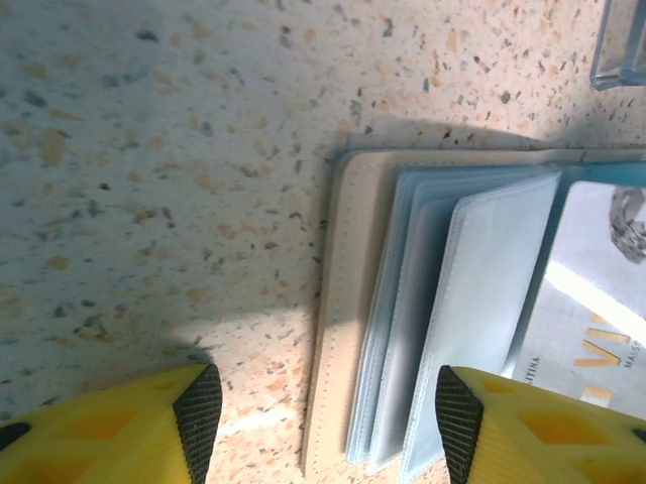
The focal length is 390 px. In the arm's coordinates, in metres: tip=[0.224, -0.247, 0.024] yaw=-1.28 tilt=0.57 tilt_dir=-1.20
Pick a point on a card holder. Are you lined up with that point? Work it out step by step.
Card holder: pixel (497, 231)
Where the gripper would land: (297, 349)
Error right in the image ≈ 0.051 m
Error up in the image ≈ 0.028 m
Image right, in the arm's axes = (cos(yaw), sin(yaw)) = (cos(-1.28), sin(-1.28)) = (0.287, -0.958)
Image up, in the arm's axes = (-sin(yaw), cos(yaw)) = (0.958, 0.287)
Move = error right × image right + error up × image up = 0.051 × (0.287, -0.958) + 0.028 × (0.958, 0.287) = (0.041, -0.041) m
Goal = tip + move = (0.224, -0.247) + (0.041, -0.041) = (0.265, -0.288) m
Distance to move = √(0.041² + (-0.041)²) = 0.058 m
Lined up (within 0.02 m)? 0.058 ≥ 0.02, so no
